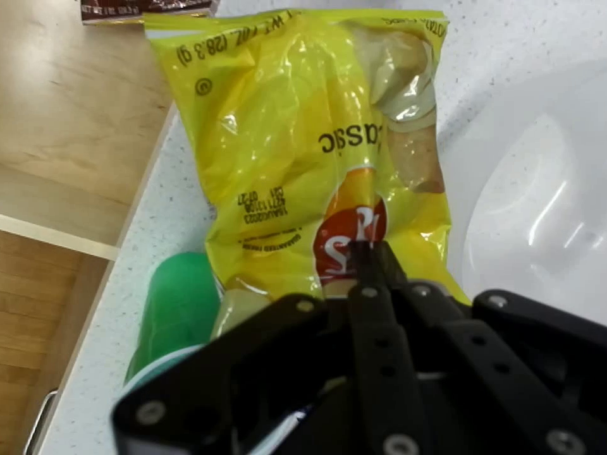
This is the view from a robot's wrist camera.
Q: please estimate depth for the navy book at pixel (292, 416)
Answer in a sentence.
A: No navy book in view, so I can't say.
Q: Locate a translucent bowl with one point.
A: (578, 202)
